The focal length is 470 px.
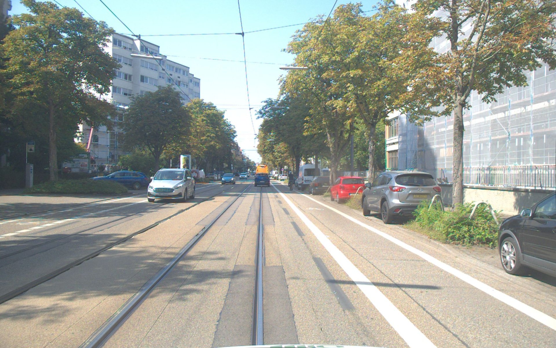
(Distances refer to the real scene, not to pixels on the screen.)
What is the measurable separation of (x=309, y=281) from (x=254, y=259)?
1.65 meters

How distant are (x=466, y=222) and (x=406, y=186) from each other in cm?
436

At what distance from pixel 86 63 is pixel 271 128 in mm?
37739

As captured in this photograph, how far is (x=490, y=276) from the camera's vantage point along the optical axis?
7398mm

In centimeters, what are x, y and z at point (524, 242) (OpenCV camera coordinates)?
(384, 107, 740)

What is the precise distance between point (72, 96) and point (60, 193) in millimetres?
5947

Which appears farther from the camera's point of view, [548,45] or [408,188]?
[408,188]

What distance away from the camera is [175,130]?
5196 centimetres

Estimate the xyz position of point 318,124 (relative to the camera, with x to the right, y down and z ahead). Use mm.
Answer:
(2770, -3400, 35635)

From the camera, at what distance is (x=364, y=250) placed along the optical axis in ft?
31.2

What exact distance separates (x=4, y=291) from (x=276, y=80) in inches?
992

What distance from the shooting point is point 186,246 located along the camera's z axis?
9558 mm

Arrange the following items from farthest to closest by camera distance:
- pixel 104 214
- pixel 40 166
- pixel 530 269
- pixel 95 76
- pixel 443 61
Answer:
pixel 40 166
pixel 95 76
pixel 104 214
pixel 443 61
pixel 530 269

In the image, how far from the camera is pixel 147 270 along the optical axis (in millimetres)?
7236

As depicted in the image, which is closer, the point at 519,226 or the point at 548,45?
the point at 519,226

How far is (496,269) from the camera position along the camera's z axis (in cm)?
799

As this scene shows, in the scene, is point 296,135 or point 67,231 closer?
point 67,231

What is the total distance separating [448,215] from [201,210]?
9882mm

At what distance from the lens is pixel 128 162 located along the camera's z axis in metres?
62.1

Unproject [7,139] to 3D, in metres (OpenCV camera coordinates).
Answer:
(-18.28, -2.00, 31.05)

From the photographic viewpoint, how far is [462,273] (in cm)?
760

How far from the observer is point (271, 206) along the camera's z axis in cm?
2051

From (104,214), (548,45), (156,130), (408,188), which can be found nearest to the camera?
(548,45)
